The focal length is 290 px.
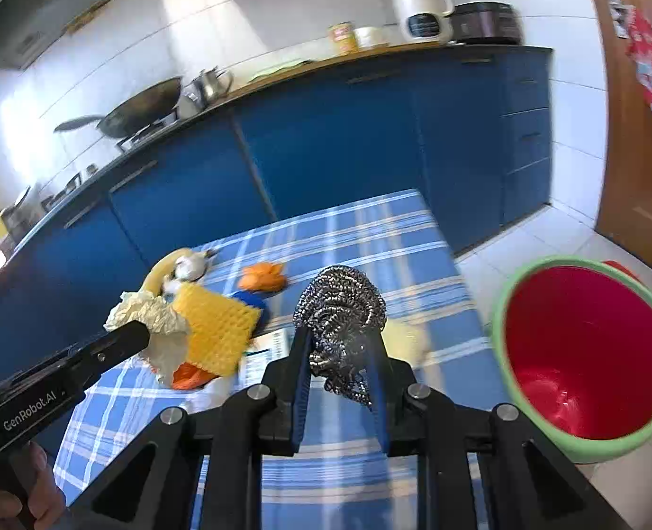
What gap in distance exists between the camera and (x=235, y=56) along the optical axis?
885mm

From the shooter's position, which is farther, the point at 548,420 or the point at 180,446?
the point at 548,420

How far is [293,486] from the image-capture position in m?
0.171

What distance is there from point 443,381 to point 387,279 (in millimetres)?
139

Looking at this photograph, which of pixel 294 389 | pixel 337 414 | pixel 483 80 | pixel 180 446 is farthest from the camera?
pixel 483 80

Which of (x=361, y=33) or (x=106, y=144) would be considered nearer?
(x=361, y=33)

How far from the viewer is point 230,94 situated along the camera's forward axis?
23.02 inches

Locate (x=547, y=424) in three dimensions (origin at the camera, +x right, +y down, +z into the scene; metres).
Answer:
(0.170, 0.126, 0.150)

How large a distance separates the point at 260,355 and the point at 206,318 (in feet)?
0.209

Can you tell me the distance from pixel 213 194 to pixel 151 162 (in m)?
0.184

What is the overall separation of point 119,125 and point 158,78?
0.385 m

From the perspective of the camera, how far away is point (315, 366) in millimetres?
124

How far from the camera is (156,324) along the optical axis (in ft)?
0.514

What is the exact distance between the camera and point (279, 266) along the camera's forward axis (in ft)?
1.319

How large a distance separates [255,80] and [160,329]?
40.38 inches

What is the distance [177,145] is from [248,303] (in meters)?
0.497

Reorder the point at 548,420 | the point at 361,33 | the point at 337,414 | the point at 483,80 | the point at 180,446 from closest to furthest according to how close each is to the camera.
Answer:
the point at 180,446 < the point at 337,414 < the point at 548,420 < the point at 483,80 < the point at 361,33

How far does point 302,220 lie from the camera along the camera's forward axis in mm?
496

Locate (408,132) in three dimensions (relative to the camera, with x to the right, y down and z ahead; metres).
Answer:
(0.233, -0.377, 0.743)

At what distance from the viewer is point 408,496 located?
14.4 centimetres

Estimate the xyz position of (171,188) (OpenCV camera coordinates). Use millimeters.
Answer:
(-384, -187, 629)

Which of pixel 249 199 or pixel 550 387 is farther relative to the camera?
pixel 249 199

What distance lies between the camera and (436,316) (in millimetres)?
258
